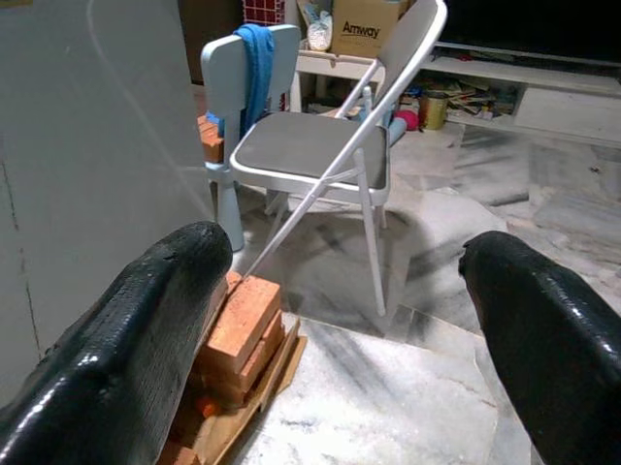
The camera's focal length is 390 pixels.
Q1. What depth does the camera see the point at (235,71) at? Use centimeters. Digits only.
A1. 93.6

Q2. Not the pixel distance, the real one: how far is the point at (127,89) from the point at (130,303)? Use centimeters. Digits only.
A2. 46.4

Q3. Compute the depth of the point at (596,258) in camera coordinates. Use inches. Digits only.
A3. 49.2

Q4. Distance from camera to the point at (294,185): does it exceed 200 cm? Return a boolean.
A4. False

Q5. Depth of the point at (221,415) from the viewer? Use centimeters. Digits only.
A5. 80.9

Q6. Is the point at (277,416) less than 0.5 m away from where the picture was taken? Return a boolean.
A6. False

